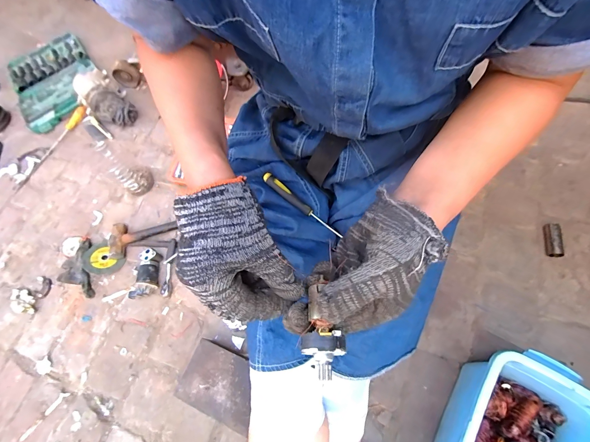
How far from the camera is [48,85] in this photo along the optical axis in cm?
111.6

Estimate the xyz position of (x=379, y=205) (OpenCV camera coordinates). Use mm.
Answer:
(75, -14, 253)

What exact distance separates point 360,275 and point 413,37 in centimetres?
18.5

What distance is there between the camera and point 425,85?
24.8 centimetres

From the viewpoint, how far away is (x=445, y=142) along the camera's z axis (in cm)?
27.9

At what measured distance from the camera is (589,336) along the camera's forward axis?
1.898 feet

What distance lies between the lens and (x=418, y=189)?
253mm

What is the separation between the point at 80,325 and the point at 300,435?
64.2cm

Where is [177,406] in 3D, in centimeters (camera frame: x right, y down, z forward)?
(-26.0, 41.0, 62.9)

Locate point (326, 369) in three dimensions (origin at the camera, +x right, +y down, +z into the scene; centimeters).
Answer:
(2.2, 10.5, 20.0)

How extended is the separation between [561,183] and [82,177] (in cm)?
136.9

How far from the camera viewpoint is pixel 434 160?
26.6 centimetres

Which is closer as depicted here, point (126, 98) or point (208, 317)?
point (208, 317)

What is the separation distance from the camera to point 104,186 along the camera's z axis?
894 mm

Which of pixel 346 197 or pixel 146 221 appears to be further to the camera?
pixel 146 221

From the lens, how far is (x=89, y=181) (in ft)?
2.999

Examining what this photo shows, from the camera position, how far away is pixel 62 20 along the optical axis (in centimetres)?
134.2

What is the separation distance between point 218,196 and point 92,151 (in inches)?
39.93

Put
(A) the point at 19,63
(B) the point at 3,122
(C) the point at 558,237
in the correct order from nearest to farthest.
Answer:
(C) the point at 558,237, (B) the point at 3,122, (A) the point at 19,63

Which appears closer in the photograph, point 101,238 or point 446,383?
point 446,383

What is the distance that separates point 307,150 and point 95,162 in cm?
88.3

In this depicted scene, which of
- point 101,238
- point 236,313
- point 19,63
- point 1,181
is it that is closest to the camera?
point 236,313

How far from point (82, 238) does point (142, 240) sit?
0.198m
